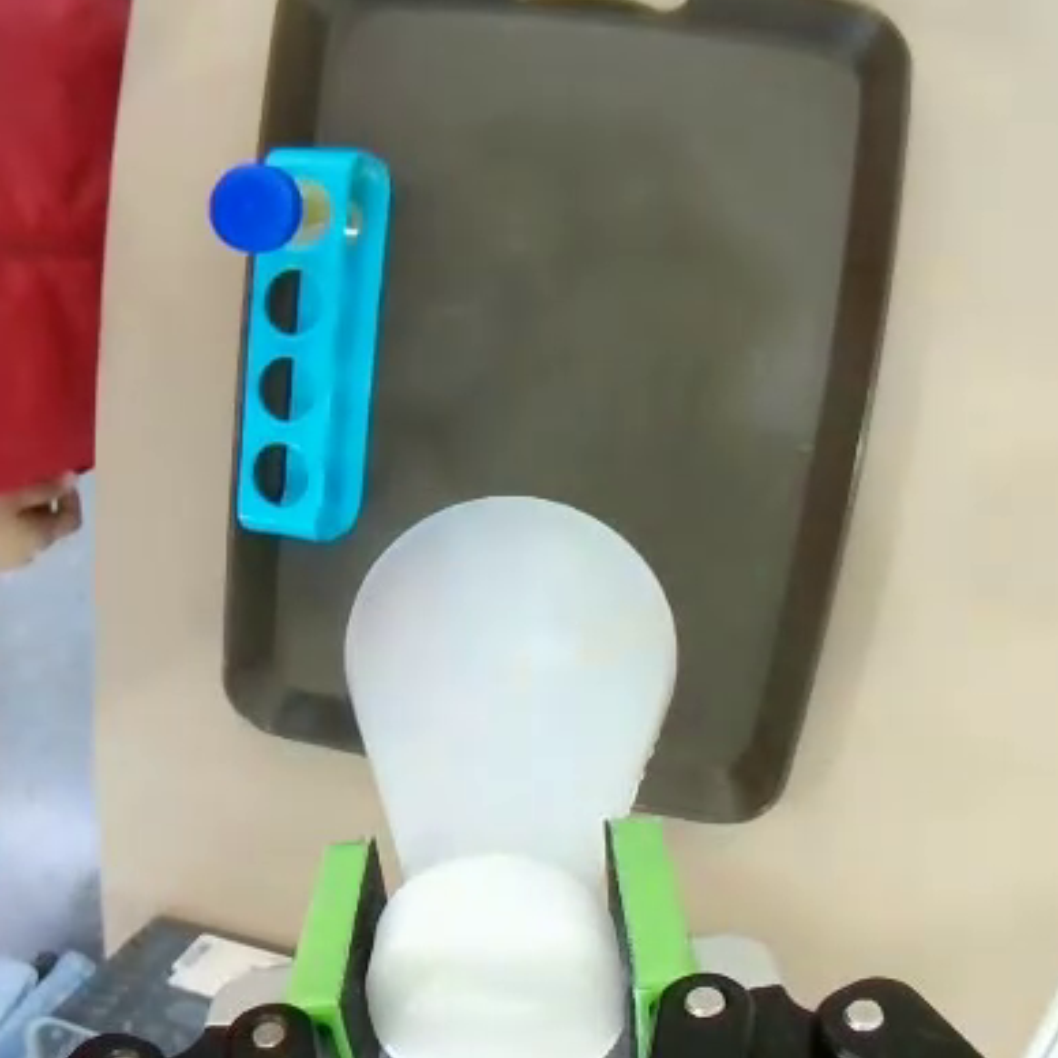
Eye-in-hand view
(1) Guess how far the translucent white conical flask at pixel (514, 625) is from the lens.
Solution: 20.1 centimeters
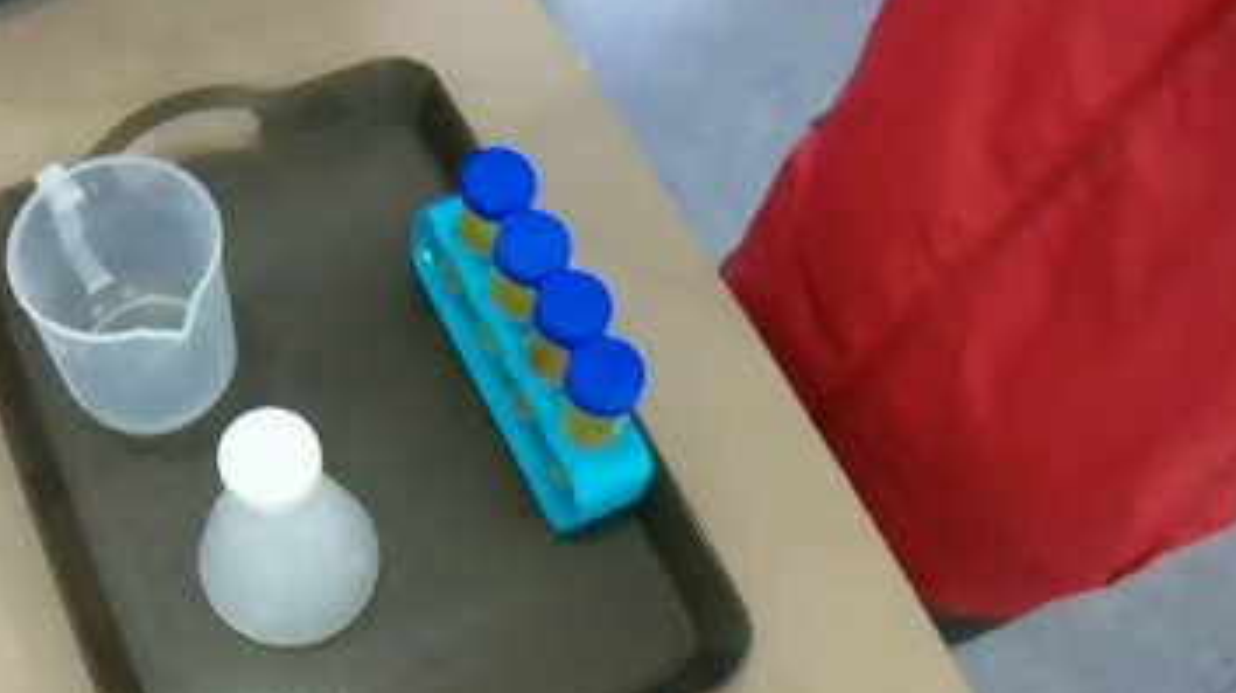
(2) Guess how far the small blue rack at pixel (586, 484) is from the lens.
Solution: 57.0 centimeters
